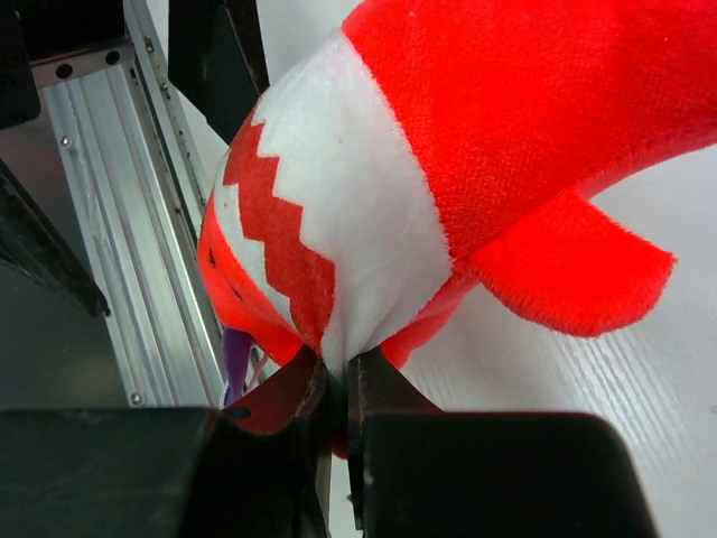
From the viewpoint of this photo, point (636, 52) is 8.0 cm away.
The camera depth at point (353, 79) is 9.4 cm.
As the crow flies, point (353, 79) to point (102, 356) is 35.9 cm.
The photo places point (50, 317) at a depth of 38.4 cm.
Measured from the camera, point (102, 356) is 36.3 cm away.
In this image, the depth of point (110, 295) is roughly 36.6 cm.
From the lens, point (627, 342) is about 24.5 cm away.
